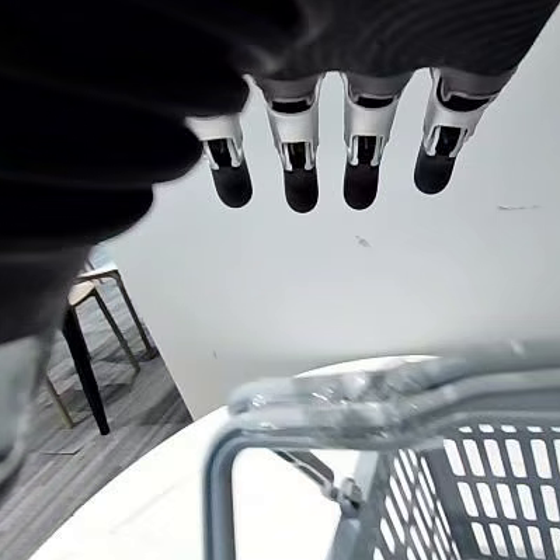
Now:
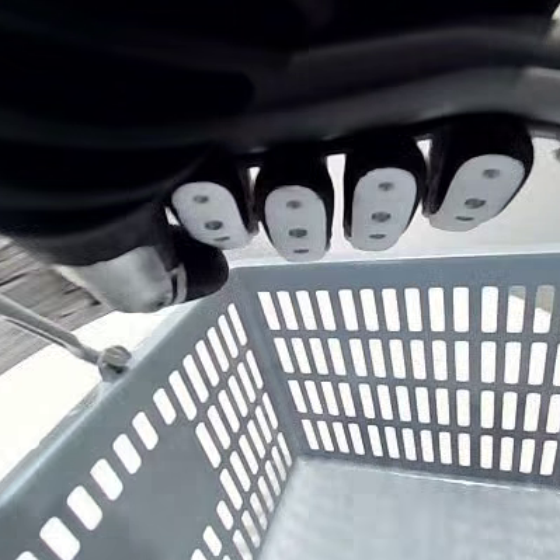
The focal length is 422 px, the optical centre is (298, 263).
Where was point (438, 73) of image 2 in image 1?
moved
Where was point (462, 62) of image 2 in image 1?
moved
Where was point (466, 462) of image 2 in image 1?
out of view
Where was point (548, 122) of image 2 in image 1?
on the gripper
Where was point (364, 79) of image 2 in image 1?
moved
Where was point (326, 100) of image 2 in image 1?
moved
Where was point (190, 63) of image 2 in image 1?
on the gripper
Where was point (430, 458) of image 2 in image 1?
out of view
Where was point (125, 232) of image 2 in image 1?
on the gripper
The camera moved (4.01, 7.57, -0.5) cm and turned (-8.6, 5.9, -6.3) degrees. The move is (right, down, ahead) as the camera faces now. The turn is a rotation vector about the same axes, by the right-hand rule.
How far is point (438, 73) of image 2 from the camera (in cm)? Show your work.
Same point in image 1: it moved, so can't triangulate
Estimated depth ≈ 6.2 cm
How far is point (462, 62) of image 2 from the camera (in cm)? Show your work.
Same point in image 1: it moved, so can't triangulate
Estimated depth ≈ 6.0 cm
